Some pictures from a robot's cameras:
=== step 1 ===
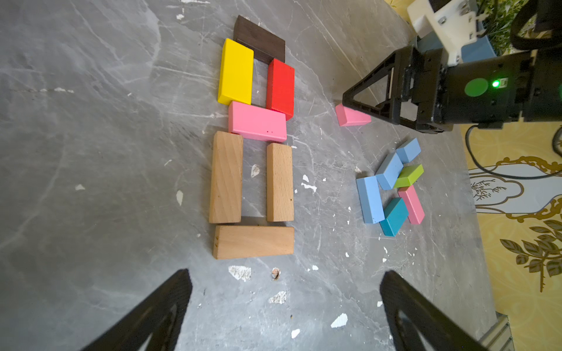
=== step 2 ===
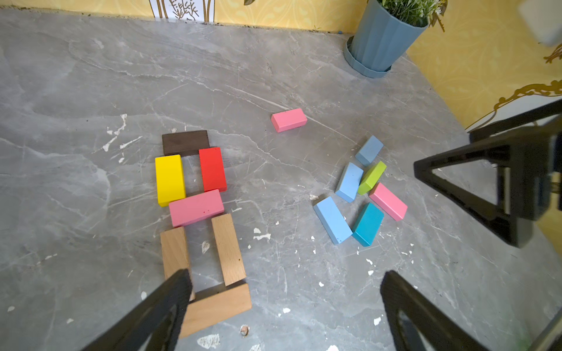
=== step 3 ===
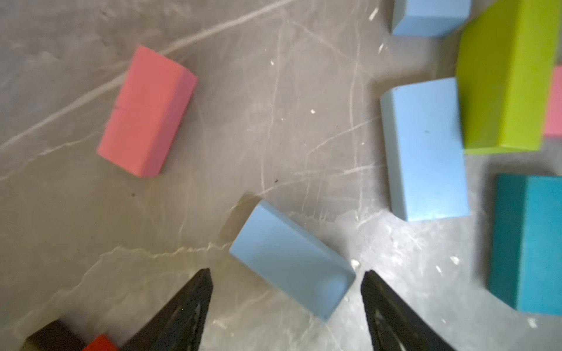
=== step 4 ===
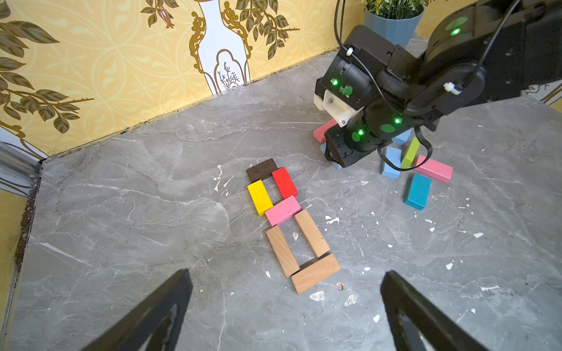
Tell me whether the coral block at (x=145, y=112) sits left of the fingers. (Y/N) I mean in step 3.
Y
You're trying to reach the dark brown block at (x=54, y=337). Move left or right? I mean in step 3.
left
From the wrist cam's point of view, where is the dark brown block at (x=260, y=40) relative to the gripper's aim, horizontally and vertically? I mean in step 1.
left by 2.4 cm, up by 10.9 cm
